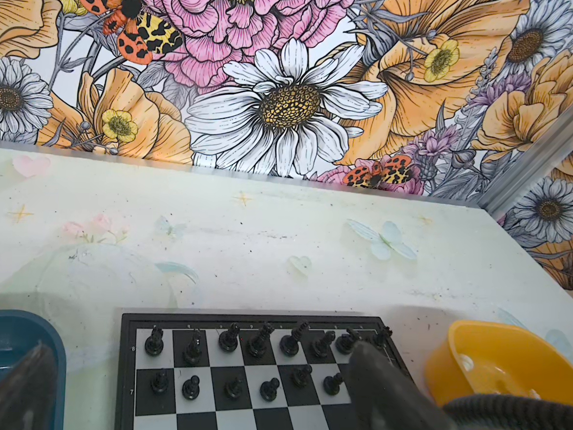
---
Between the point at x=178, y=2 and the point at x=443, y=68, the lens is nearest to the point at x=178, y=2.
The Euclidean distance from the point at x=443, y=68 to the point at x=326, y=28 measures 234 mm.
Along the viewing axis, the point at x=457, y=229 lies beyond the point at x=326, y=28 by 258 mm.
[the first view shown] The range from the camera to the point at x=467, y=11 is 559 mm.
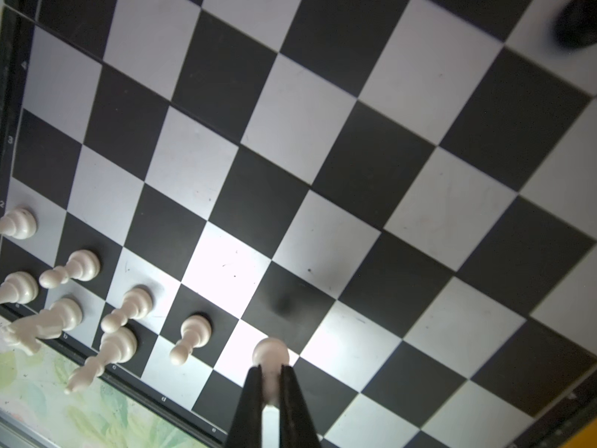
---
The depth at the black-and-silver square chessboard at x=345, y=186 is 110 mm.
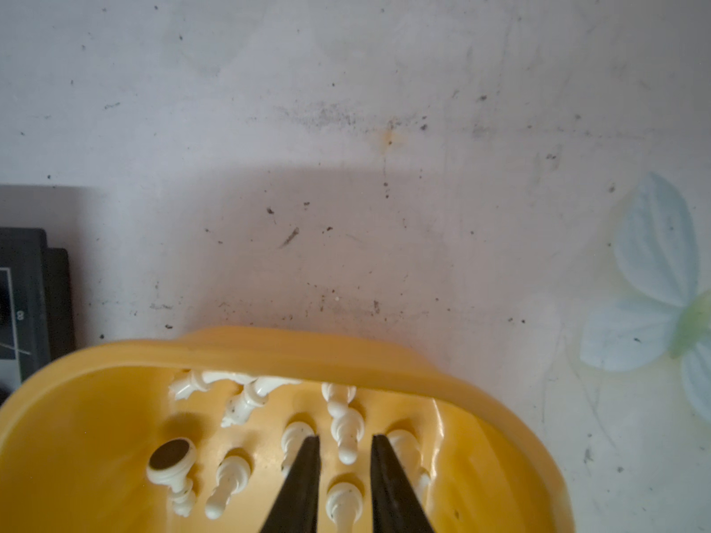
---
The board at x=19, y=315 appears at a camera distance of 114 mm.
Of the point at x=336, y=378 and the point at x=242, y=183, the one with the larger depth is the point at x=242, y=183.
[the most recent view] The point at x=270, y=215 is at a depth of 135 mm.
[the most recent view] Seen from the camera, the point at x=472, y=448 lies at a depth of 119 mm.
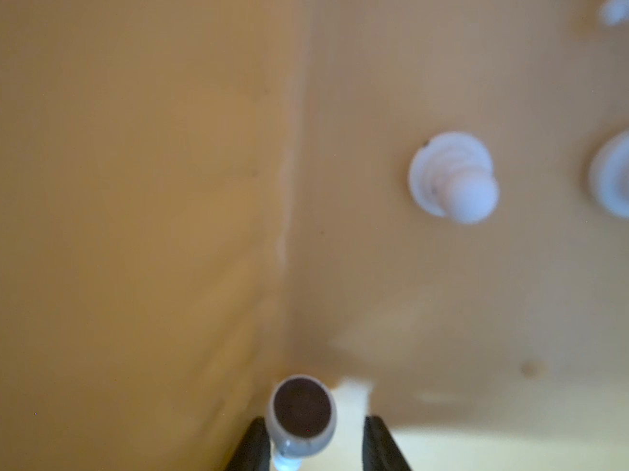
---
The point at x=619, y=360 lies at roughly 75 mm from the camera.
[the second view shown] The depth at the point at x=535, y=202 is 108 mm.
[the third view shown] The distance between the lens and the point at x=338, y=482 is 138 mm.
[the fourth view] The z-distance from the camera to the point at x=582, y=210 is 66 mm.
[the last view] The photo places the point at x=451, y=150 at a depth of 66 mm.
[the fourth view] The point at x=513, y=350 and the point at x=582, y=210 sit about 35 mm from each other.
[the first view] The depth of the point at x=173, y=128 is 525 mm.
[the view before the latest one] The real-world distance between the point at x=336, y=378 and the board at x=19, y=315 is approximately 138 mm.
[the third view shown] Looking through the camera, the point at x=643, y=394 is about 143 mm away.
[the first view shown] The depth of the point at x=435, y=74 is 621 mm.
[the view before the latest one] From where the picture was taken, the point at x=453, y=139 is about 135 mm away.
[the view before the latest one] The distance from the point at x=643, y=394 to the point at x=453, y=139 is 143 mm.
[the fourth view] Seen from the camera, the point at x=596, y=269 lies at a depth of 70 mm.
